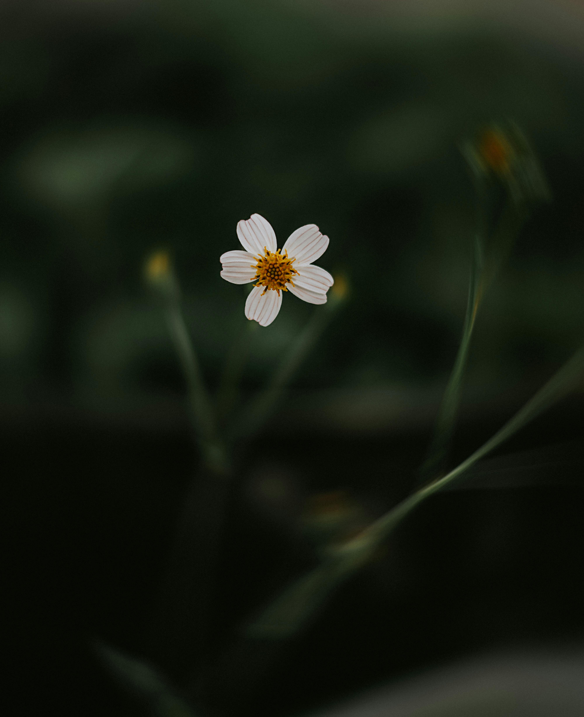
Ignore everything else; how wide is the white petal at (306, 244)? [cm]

0.8cm

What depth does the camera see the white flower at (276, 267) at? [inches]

5.6in

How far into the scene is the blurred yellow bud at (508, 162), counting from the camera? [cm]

15.6cm

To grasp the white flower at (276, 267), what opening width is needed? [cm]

2.5cm

